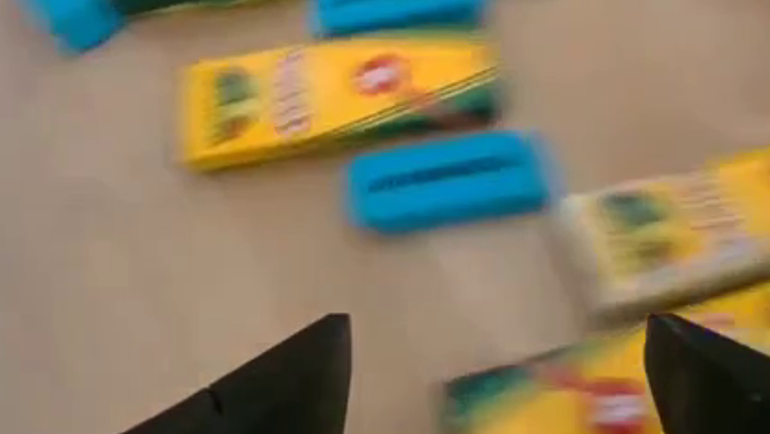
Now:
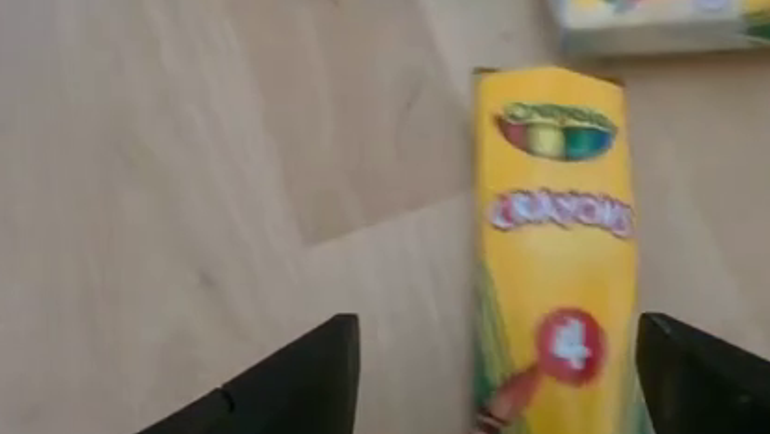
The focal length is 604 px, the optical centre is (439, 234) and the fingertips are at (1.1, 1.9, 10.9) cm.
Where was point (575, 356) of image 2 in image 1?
out of view
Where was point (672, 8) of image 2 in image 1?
[696, 267]
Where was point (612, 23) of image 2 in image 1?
[642, 291]
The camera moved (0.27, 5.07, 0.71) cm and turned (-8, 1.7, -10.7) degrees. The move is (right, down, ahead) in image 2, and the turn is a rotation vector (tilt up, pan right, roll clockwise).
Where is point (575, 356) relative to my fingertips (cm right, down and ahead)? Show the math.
In image 1: out of view, so can't triangulate
Depth ~ 12.0 cm
Right of the camera = (x - centre x) * depth / focal length = (575 - 439) * 12.0 / 604 = 2.7 cm
Down from the camera = (y - centre y) * depth / focal length = (356 - 234) * 12.0 / 604 = 2.4 cm
Offset = (right, down, depth) - fingertips = (2.7, 2.4, 12.0) - (1.1, 1.9, 10.9) = (1.6, 0.5, 1.1) cm
Between the fingers? maybe
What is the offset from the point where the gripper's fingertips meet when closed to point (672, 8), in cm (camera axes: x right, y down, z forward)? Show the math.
In image 1: (696, 267)
Lens distortion: small
With the camera's turn undone = (696, 267) rotated by (8, -1.7, 10.7) degrees = (672, 228)
Parallax in y = 228 - 8 = 220 px
Pixels from centre = 228 - 234 = -6 px
Depth = (focal length * move down - pixels from centre * move ahead) / parallax = (604 * 5.07 - (-6) * 0.71) / 220 = (3062.28 - (-4.26)) / 220 = 3066.54 / 220 = 13.9 cm
Right of the camera = (x - centre x) * depth / focal length = (672 - 439) * 13.9 / 604 = 5.4 cm
Down from the camera = (y - centre y) * depth / focal length = (8 - 234) * 13.9 / 604 = -5.2 cm
Offset = (right, down, depth) - fingertips = (5.4, -5.2, 13.9) - (1.1, 1.9, 10.9) = (4.3, -7.1, 3.0) cm
Between the fingers? no
